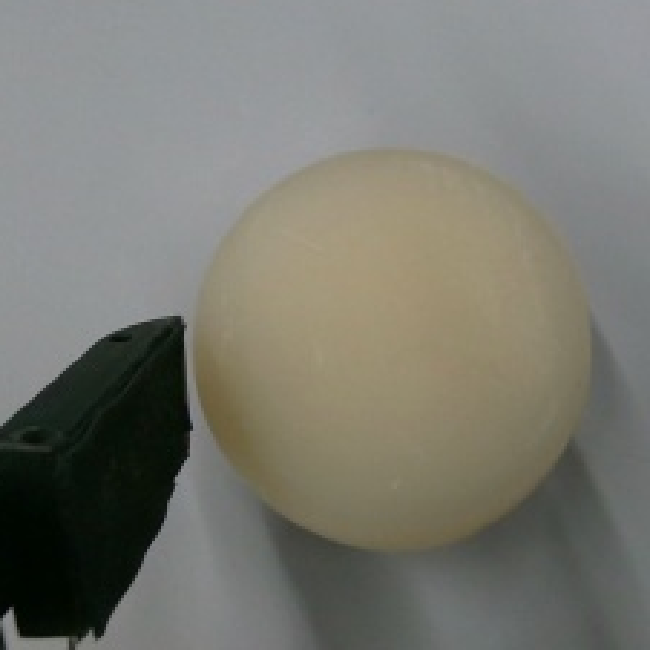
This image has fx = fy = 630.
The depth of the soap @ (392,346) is 9.9 centimeters.
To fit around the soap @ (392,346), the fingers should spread 6.4 centimeters.
